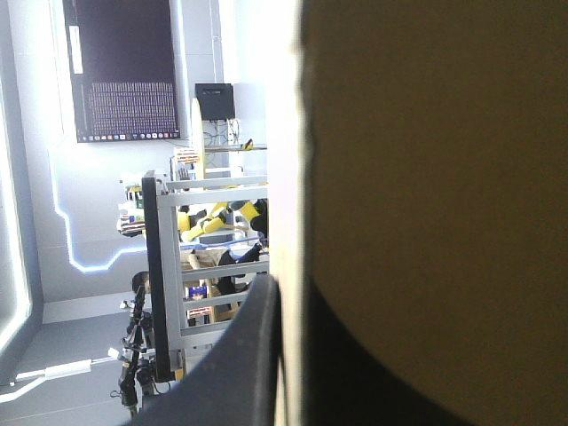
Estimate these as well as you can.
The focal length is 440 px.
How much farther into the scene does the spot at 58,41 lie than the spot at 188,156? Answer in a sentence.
The camera's distance to the spot at 58,41 is greater than its distance to the spot at 188,156 by 1.76 metres.
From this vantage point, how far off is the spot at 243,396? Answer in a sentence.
In this image, the depth of the spot at 243,396 is roughly 0.07 metres.
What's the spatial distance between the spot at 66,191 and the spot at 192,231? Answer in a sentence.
A straight line from the spot at 66,191 to the spot at 192,231 would be 2.86 metres long.
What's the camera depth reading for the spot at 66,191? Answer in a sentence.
Seen from the camera, the spot at 66,191 lies at a depth of 5.57 metres.
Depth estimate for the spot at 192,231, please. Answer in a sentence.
The depth of the spot at 192,231 is 3.54 metres.
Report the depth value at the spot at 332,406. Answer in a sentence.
The depth at the spot at 332,406 is 0.06 metres.
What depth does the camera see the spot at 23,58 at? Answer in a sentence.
In camera coordinates, the spot at 23,58 has a depth of 5.31 metres.
